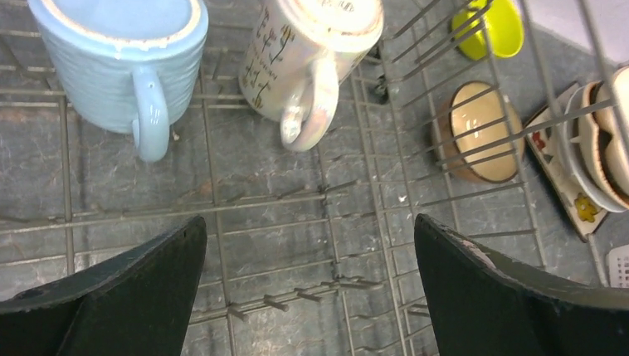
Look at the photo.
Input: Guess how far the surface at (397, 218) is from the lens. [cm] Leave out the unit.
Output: 43.1
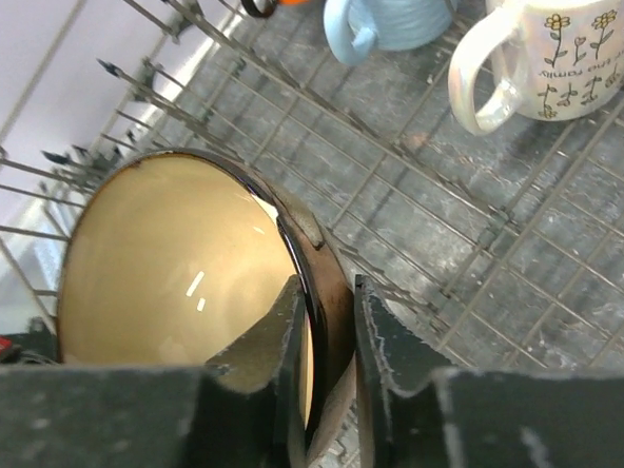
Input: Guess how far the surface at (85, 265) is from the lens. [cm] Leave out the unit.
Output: 18.3
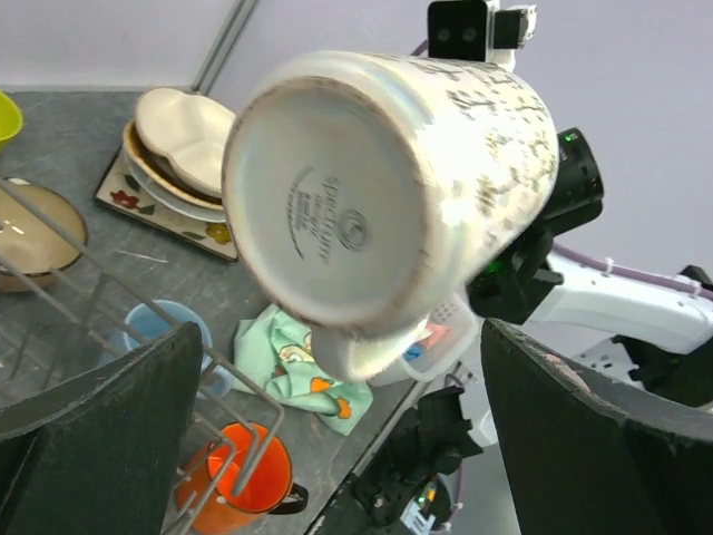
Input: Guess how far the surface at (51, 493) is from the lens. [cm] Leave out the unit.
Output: 7.0
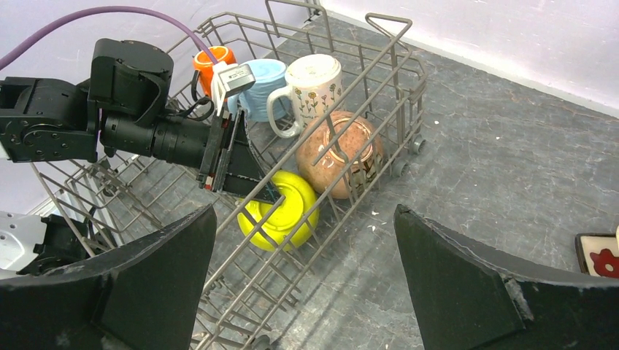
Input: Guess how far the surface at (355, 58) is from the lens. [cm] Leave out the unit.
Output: 70.2
